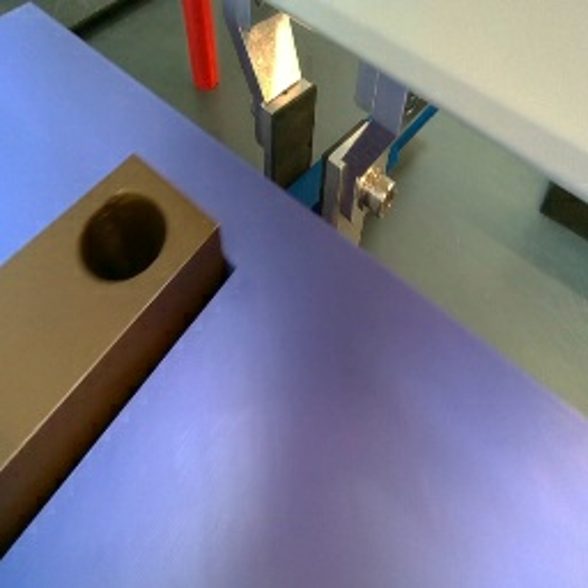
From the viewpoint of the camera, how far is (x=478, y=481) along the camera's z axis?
0.225 feet

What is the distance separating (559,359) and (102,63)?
0.192 m

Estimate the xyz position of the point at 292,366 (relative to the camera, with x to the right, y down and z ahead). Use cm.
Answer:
(0.1, 1.1, 7.8)

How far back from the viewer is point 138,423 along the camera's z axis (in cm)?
7.2

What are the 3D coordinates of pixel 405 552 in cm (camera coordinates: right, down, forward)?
(2.1, 3.4, 6.3)

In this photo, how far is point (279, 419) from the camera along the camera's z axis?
7.3 cm

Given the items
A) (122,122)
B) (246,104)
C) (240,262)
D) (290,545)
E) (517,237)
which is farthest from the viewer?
(246,104)

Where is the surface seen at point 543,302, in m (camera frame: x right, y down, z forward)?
(0.110, 0.002, 0.153)

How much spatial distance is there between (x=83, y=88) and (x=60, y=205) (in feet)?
0.137

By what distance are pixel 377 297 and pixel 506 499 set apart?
4.0 centimetres

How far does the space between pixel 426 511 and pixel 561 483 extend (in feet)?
0.090

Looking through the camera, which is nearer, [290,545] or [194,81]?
[290,545]

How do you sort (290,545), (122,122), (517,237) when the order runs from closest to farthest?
(290,545) < (122,122) < (517,237)

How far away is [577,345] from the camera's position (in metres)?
0.144

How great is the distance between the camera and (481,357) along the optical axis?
0.263 feet

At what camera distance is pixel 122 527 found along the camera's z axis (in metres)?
0.064

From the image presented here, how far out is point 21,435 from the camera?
0.196 feet

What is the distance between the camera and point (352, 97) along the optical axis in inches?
8.41

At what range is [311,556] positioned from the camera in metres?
0.062

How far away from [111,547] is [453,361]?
73 mm

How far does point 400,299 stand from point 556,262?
0.124 m

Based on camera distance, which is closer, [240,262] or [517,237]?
[240,262]
